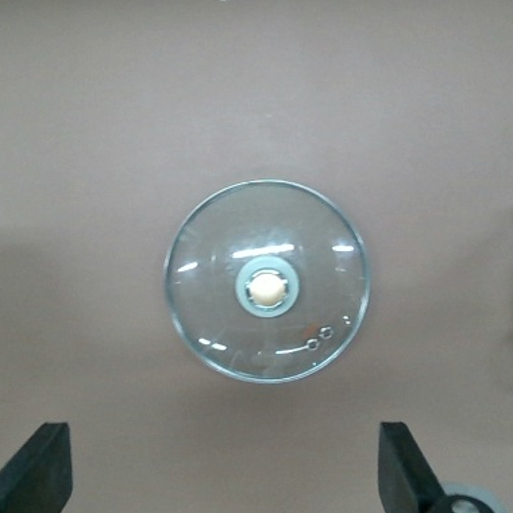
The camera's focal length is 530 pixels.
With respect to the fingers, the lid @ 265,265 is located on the right.
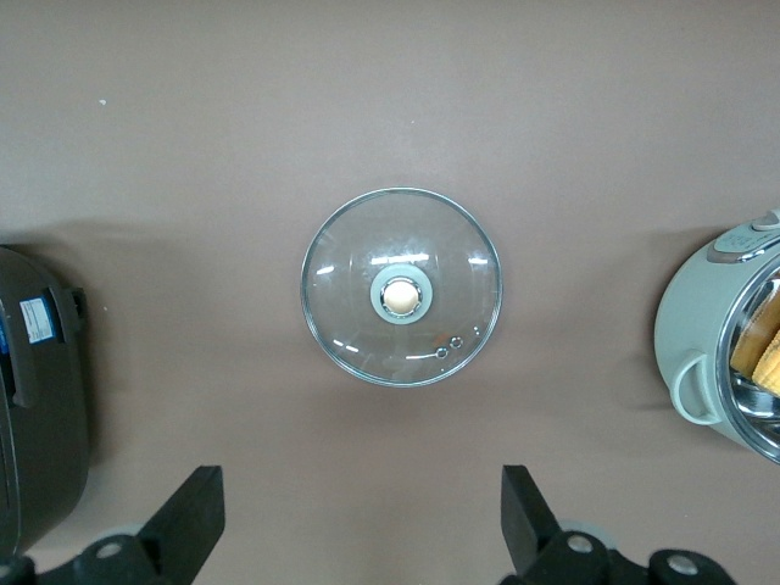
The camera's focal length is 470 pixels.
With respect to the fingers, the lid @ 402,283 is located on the right.
